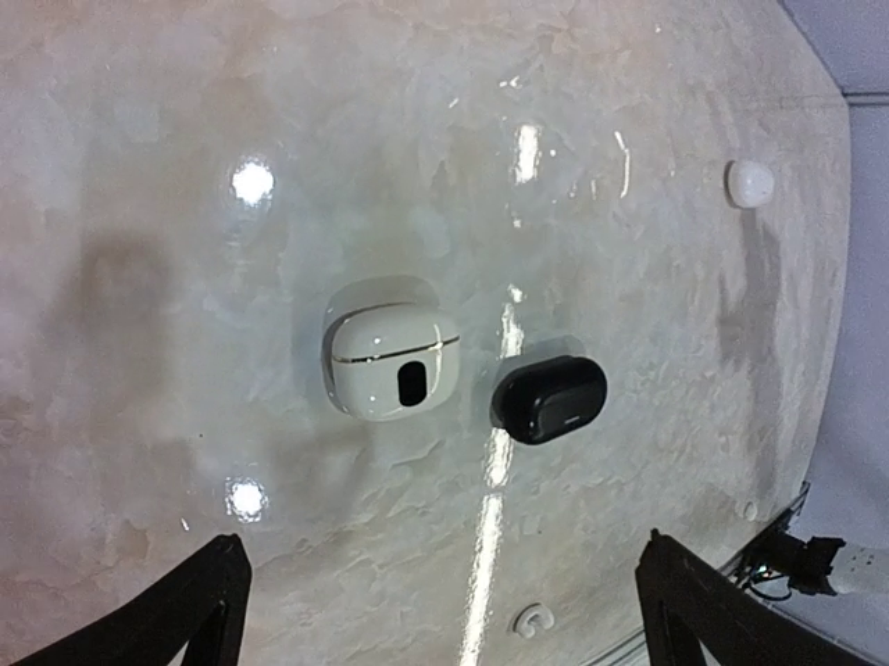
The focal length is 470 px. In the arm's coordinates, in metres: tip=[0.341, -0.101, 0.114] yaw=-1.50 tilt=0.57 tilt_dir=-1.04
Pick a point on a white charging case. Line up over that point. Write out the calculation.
White charging case: pixel (393, 353)
Going straight down, the gripper lands at: (307, 409)
Error right in the image ≈ 0.030 m
Error up in the image ≈ 0.026 m
Image right, in the arm's axes = (cos(yaw), sin(yaw)) = (cos(-1.50), sin(-1.50)) = (0.071, -0.997)
Image up, in the arm's axes = (-sin(yaw), cos(yaw)) = (0.997, 0.071)
Move = error right * image right + error up * image up = 0.030 * (0.071, -0.997) + 0.026 * (0.997, 0.071) = (0.028, -0.028) m
New position = tip + move = (0.341, -0.101) + (0.028, -0.028) = (0.369, -0.129) m
Length of the move = sqrt(0.028^2 + (-0.028)^2) = 0.040 m
Lined up already (within 0.02 m)? 0.040 >= 0.02, so no
